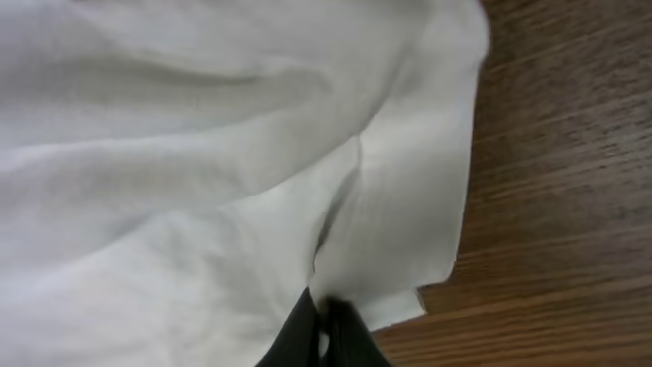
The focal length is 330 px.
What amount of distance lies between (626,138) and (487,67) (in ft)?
0.123

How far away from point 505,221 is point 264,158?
0.069 m

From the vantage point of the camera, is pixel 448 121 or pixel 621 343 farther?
pixel 621 343

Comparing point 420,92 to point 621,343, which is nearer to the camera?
point 420,92

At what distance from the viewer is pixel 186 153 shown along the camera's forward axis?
0.092 metres

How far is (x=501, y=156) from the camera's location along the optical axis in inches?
3.23

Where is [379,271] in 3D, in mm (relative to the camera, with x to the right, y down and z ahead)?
(18, 28, 104)

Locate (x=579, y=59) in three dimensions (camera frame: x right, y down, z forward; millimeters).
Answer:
(54, -26, 70)

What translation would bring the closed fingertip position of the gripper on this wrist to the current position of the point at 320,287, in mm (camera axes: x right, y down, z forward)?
(-1, 0, 14)

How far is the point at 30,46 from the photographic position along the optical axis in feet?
0.275

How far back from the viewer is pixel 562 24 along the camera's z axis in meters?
0.067

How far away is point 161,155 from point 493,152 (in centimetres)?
8.9

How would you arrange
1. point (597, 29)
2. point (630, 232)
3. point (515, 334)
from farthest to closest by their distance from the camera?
point (515, 334) > point (630, 232) > point (597, 29)

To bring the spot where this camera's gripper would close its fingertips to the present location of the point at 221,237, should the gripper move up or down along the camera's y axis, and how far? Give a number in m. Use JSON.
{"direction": "up", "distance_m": 0.017}

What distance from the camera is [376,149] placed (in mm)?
86

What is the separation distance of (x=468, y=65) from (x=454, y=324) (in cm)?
8.6

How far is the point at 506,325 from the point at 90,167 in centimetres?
14.3

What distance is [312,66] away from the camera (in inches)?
3.05

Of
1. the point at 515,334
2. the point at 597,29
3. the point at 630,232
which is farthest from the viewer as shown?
the point at 515,334

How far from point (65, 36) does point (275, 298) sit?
97 mm

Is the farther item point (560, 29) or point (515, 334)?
point (515, 334)

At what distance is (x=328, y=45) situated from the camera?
2.95 inches

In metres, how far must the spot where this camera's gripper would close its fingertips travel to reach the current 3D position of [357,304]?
0.021

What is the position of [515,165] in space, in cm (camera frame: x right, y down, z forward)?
(4.9, -0.4, 8.3)

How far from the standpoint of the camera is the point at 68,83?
87 millimetres

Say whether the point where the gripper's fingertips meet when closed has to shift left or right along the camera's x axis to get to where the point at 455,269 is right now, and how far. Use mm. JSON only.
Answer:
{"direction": "right", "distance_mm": 41}

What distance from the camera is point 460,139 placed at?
81mm
